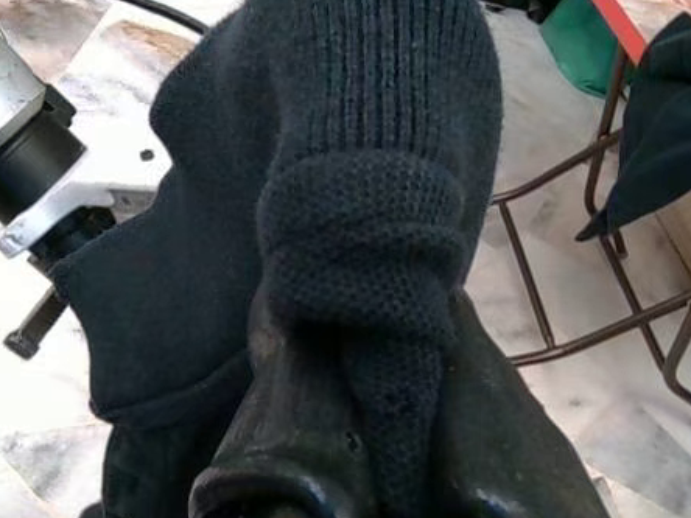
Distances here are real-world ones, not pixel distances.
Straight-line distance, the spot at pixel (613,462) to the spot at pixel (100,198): 1107 mm.
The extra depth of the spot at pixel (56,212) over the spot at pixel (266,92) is 156 mm.
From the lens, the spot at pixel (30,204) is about 241 mm away.
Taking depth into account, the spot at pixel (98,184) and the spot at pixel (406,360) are 201 mm apart.
